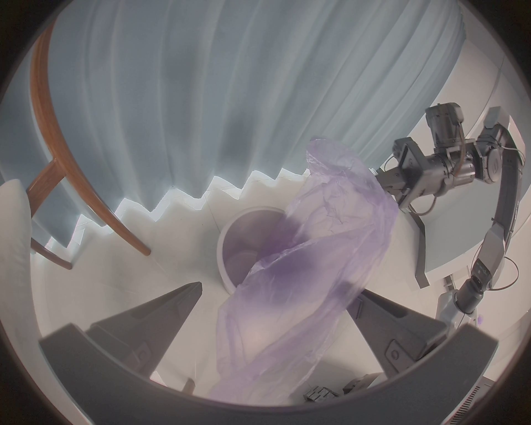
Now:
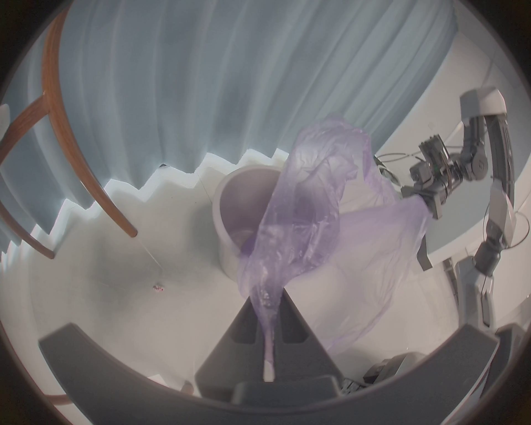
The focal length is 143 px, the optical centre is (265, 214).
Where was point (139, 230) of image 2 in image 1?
[152, 249]
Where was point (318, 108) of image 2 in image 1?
[322, 131]
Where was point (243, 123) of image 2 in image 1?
[247, 152]
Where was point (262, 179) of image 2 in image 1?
[260, 217]
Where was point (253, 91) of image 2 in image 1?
[256, 124]
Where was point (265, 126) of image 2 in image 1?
[269, 149]
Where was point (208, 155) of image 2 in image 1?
[215, 178]
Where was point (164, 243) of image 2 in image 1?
[174, 262]
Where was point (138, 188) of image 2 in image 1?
[150, 210]
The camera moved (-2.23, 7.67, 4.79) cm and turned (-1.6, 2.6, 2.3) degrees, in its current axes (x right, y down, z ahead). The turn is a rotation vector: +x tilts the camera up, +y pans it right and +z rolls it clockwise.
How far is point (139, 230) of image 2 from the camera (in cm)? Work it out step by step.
Same point in image 1: (152, 249)
Lens distortion: too large to triangulate
Depth ≈ 34.9 cm
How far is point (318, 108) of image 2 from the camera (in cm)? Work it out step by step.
Same point in image 1: (322, 131)
Lens distortion: too large to triangulate
Depth ≈ 58.2 cm
